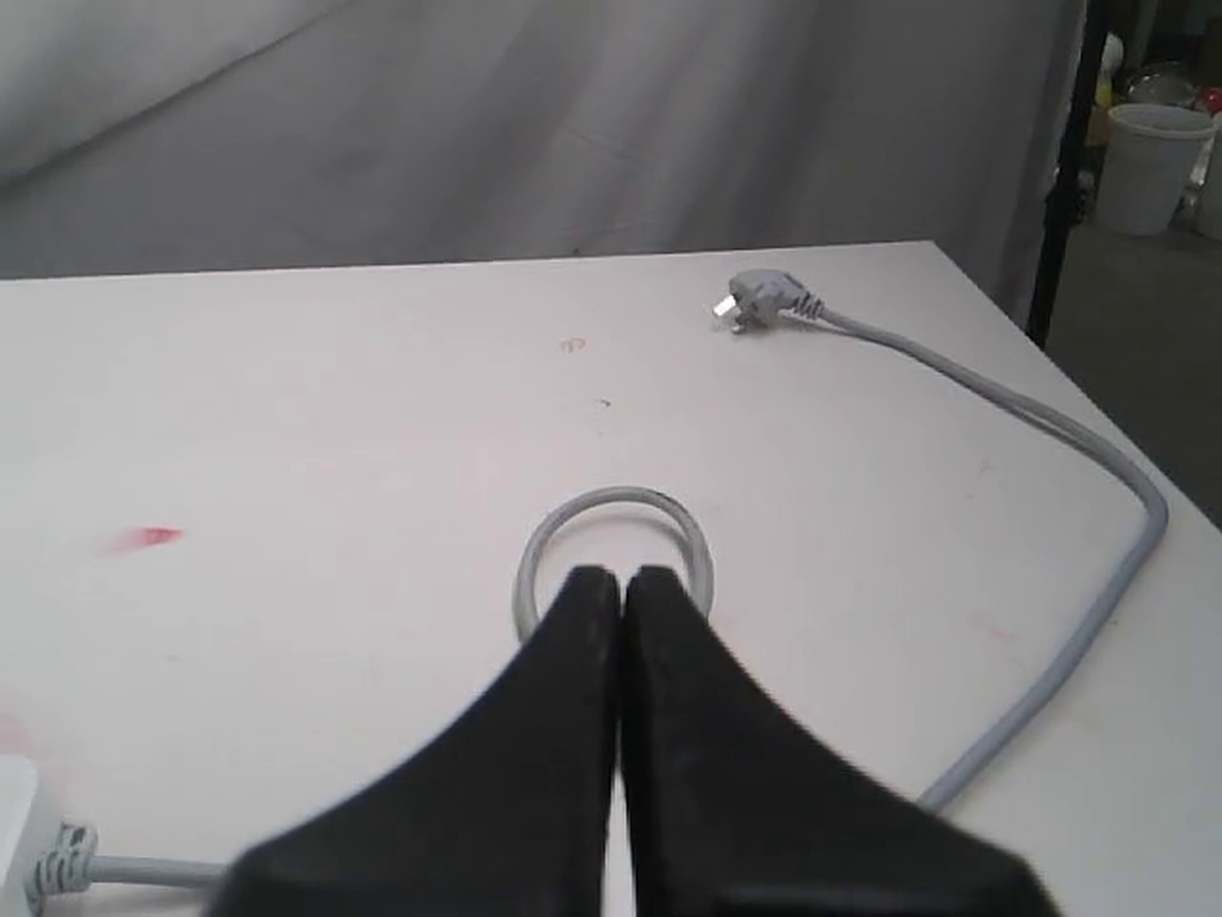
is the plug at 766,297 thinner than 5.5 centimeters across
yes
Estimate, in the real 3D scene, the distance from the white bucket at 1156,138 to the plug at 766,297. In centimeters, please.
261.6 centimeters
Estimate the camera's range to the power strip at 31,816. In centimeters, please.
27.1 centimeters
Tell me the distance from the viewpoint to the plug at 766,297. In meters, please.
0.575 meters
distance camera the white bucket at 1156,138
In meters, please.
2.647 meters
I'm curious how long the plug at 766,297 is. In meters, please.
0.059 meters
